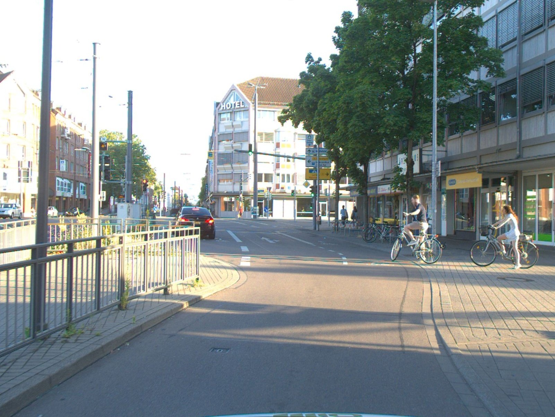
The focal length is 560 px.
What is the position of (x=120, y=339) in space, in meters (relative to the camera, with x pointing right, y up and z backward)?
(-1.65, -1.32, -5.96)

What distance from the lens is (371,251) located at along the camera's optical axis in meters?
21.9

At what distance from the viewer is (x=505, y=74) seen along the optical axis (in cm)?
2108

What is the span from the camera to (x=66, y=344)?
220 inches

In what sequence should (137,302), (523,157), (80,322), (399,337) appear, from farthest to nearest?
1. (523,157)
2. (137,302)
3. (399,337)
4. (80,322)

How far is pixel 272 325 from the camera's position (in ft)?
23.6

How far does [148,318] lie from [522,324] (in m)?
4.88

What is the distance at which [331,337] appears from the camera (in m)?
6.56

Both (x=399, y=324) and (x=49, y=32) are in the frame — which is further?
(x=399, y=324)

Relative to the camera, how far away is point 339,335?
21.7 ft

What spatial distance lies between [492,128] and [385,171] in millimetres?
15230

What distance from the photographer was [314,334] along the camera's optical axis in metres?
6.76

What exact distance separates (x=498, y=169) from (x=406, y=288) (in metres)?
14.6

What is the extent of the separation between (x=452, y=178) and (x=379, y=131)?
676 cm

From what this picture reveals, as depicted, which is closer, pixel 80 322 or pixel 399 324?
pixel 80 322

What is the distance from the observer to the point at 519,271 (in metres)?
14.2

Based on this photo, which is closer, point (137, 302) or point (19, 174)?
point (137, 302)

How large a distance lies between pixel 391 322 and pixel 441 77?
1596 centimetres

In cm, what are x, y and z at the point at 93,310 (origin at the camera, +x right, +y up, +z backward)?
(-214, -113, -656)

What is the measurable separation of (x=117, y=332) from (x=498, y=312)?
212 inches

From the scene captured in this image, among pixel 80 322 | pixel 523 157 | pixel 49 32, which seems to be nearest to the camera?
pixel 49 32

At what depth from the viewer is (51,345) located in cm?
557

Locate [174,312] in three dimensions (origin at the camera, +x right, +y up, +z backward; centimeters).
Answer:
(-138, -133, -754)
